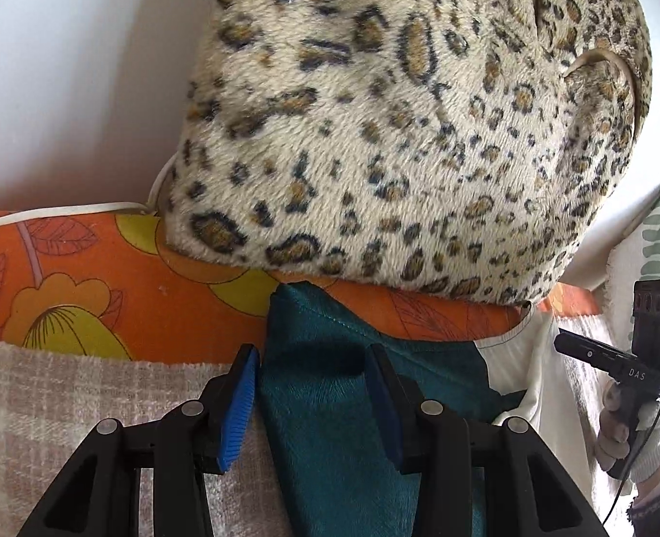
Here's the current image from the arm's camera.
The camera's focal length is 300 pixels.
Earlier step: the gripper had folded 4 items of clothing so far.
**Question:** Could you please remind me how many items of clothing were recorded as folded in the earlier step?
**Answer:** 4 items

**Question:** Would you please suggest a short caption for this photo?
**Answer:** Gripper reaching over a bed

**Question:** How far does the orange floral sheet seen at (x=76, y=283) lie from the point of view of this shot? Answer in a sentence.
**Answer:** The depth at the orange floral sheet seen at (x=76, y=283) is 4.1 inches.

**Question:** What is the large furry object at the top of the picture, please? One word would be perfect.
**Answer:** Cushion

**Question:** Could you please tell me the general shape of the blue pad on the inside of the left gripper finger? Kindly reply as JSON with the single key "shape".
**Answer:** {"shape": "rectangular"}

